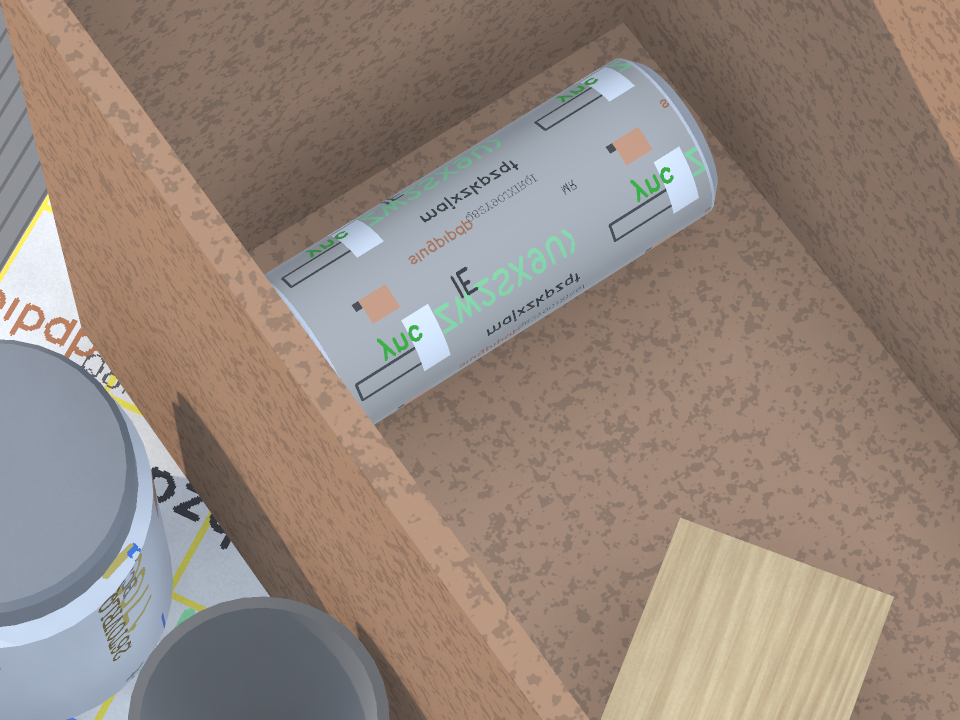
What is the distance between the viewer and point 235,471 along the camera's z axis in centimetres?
88.8

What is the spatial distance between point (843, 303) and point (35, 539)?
0.266 meters

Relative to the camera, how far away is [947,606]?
95.5 cm

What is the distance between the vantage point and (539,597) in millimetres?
955

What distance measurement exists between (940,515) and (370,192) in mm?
196

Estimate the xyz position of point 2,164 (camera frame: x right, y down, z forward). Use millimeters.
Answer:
(-253, -103, 1766)

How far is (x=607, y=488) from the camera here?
0.968 meters

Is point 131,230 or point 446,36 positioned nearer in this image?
point 131,230

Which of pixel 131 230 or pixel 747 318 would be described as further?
pixel 747 318

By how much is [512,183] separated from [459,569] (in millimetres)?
239

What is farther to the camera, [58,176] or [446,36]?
[446,36]

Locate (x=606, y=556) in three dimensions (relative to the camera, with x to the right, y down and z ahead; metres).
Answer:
(0.036, 0.057, 0.960)

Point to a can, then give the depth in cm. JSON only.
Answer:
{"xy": [501, 235], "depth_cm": 94.3}

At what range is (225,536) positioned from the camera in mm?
964

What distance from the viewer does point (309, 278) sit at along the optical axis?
938 mm

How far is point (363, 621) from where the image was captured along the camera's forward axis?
33.21 inches

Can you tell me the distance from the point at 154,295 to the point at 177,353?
24 millimetres

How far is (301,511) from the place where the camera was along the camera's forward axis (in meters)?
0.834
